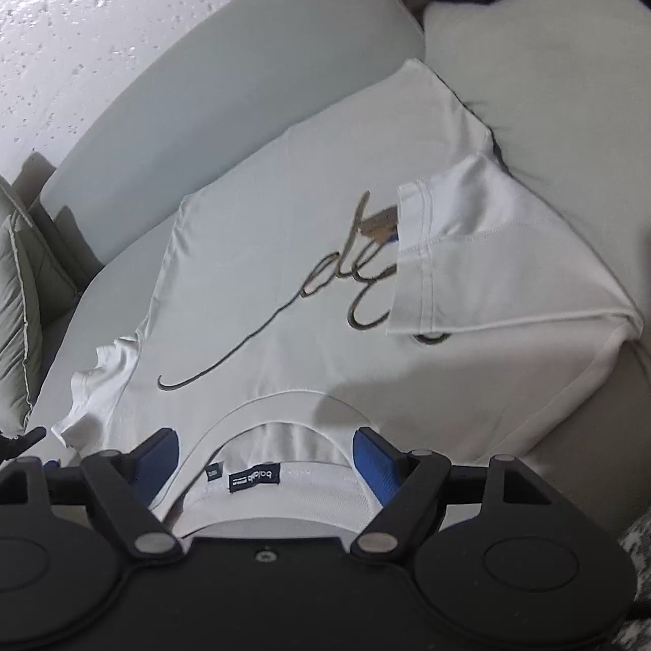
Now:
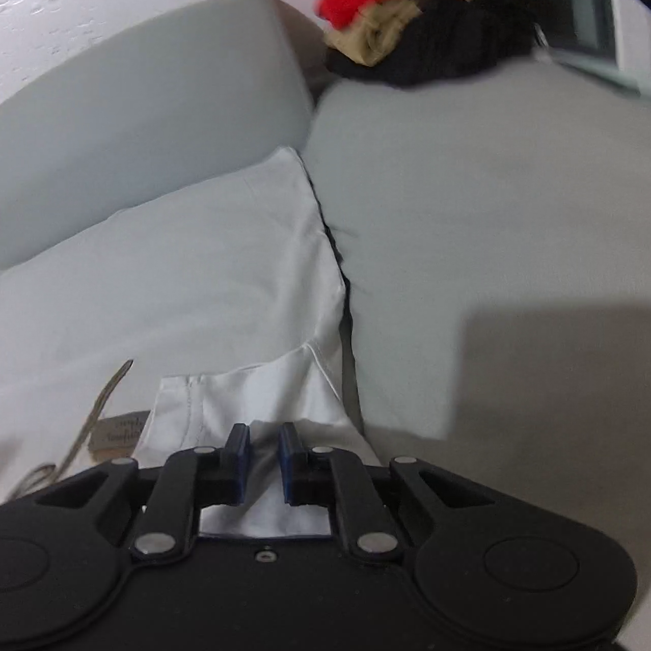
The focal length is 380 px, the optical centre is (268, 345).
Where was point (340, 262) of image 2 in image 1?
[482, 121]
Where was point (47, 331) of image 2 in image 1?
[276, 205]
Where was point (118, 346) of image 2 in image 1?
[350, 191]
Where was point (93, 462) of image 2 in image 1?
[367, 239]
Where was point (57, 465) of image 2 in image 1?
[336, 253]
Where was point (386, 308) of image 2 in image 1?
[517, 136]
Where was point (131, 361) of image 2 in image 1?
[366, 193]
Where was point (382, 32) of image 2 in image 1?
out of view
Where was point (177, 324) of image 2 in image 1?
[388, 170]
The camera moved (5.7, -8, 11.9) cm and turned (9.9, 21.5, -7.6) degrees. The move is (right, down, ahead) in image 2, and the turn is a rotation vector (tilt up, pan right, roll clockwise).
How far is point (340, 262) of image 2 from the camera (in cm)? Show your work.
Same point in image 1: (482, 121)
Lens distortion: too large to triangulate
Estimated depth ~ 23.7 cm
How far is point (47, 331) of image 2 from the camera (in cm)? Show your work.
Same point in image 1: (276, 205)
Lens distortion: too large to triangulate
Estimated depth ~ 27.2 cm
